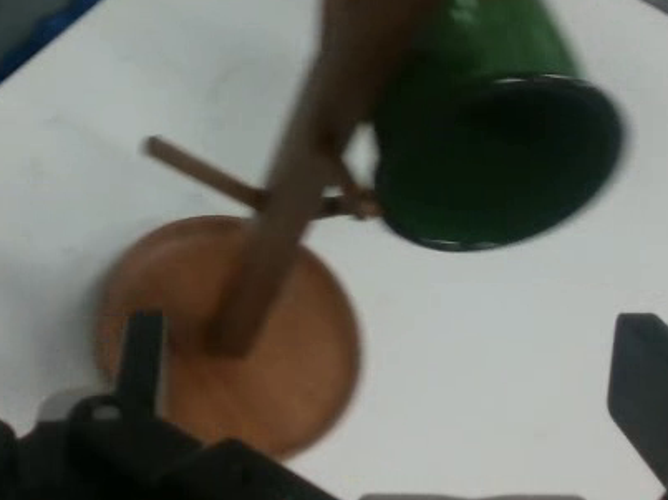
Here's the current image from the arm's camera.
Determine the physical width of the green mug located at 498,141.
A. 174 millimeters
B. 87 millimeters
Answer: B
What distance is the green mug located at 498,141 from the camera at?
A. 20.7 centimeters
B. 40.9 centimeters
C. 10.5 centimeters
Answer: B
